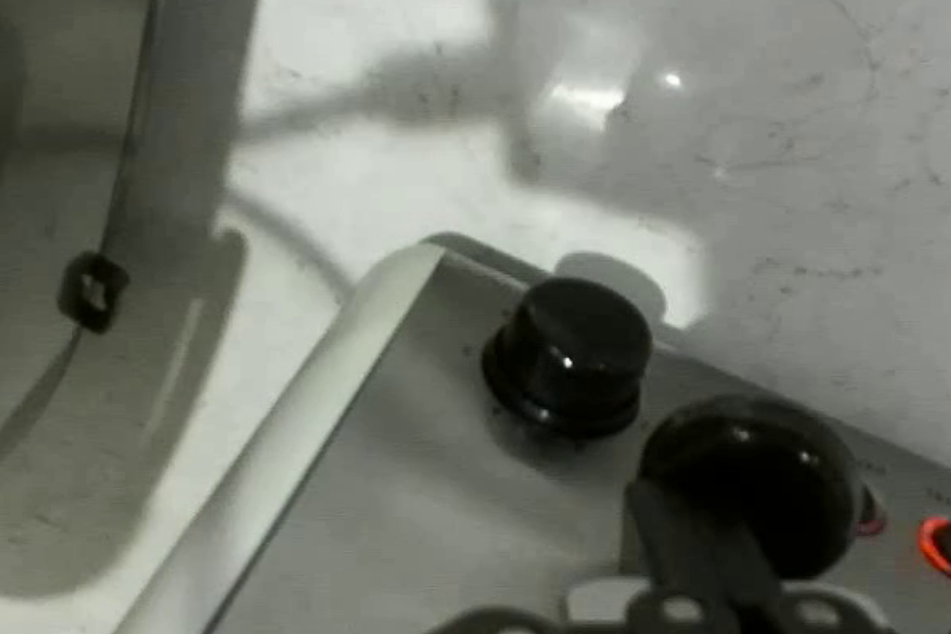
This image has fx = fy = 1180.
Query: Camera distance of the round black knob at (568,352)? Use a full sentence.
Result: The round black knob at (568,352) lies at roughly 197 millimeters from the camera.
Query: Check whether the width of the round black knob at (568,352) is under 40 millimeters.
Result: yes
